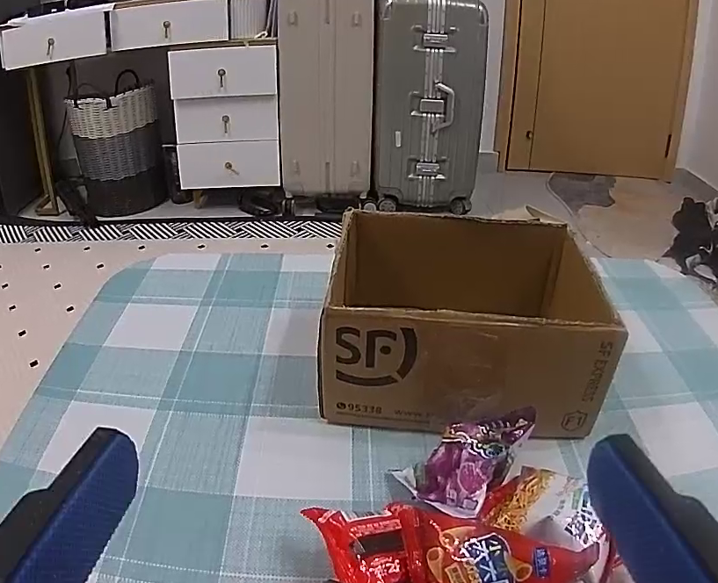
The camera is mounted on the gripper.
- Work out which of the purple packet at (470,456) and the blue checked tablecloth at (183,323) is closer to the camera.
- The purple packet
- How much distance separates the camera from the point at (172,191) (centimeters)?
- 187.2 centimeters
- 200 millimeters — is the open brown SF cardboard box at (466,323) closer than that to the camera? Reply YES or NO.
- NO
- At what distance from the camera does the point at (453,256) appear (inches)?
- 18.5 inches
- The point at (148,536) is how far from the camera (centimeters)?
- 29.3 centimeters
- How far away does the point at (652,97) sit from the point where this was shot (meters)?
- 2.090 meters
